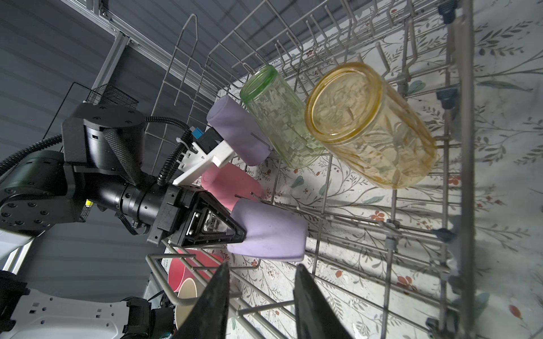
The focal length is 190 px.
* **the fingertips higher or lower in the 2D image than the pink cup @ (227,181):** lower
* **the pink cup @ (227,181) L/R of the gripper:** left
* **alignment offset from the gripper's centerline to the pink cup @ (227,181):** 3 inches left, 3 inches down
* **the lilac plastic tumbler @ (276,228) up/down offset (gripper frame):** 4 inches down
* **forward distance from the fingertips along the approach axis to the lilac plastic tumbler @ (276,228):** 5 inches
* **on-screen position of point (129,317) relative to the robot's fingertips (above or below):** below
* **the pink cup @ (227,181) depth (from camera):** 13 inches
